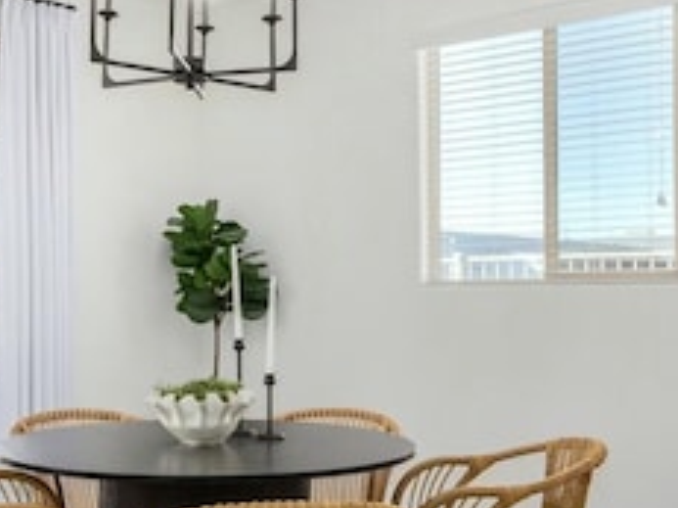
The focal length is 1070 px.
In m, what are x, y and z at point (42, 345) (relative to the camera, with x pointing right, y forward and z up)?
(-1.42, 4.94, -0.43)

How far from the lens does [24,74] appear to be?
493 cm

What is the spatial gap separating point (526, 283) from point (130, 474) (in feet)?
9.07

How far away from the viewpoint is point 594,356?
4704 mm

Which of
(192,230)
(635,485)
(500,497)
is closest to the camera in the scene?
(500,497)

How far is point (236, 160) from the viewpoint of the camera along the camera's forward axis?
5810mm

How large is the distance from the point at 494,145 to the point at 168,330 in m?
1.97

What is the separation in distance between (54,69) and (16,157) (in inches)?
20.3

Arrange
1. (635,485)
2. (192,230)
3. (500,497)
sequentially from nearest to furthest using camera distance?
1. (500,497)
2. (635,485)
3. (192,230)

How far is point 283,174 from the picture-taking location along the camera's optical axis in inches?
221

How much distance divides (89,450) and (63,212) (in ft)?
8.02

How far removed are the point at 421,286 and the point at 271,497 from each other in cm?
252

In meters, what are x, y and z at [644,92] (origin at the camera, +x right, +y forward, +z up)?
(1.25, 4.69, 0.67)

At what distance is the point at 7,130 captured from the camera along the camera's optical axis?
483 centimetres

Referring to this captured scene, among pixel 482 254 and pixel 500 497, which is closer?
pixel 500 497

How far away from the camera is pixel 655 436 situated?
4551 millimetres

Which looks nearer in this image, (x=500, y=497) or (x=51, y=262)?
(x=500, y=497)

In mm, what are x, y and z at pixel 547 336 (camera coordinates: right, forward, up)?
(889, 4824, -363)

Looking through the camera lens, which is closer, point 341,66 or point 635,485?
point 635,485

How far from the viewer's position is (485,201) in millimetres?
5085

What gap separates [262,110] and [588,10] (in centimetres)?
177

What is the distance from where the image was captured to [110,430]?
3315mm

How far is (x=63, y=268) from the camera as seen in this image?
507 centimetres
